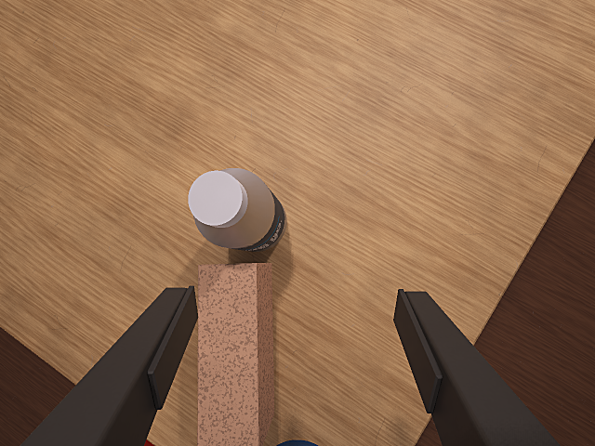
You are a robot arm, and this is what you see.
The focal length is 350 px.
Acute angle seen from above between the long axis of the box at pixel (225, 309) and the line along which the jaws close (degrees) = 88
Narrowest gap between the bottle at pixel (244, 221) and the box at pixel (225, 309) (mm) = 10
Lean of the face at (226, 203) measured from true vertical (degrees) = 90
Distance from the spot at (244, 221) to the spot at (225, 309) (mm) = 65
